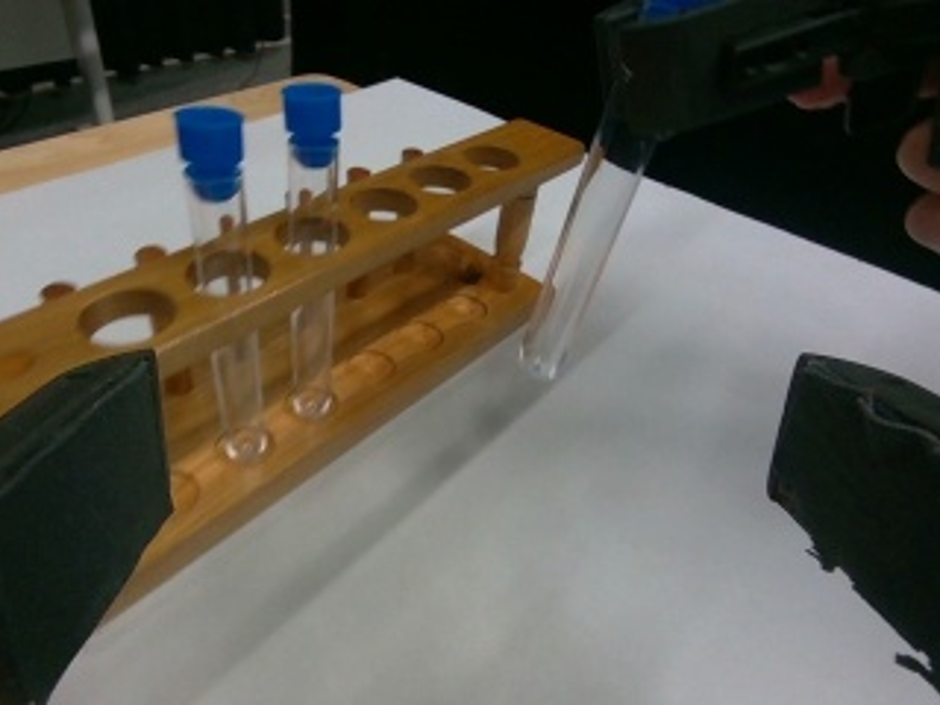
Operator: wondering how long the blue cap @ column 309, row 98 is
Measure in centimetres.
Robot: 2.1
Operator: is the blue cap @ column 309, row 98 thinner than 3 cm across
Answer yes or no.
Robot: Yes.
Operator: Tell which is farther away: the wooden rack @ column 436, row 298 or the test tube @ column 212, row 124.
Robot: wooden rack
